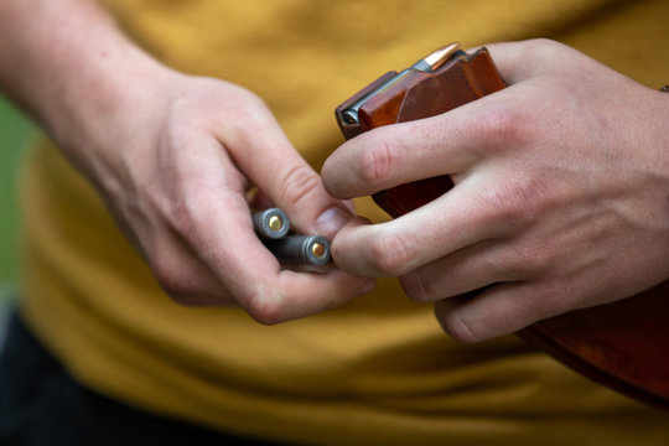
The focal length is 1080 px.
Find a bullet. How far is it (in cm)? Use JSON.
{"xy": [300, 249], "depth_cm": 46.0}
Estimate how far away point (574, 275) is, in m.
0.46
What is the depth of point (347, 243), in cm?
44.3
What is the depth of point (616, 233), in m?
0.45
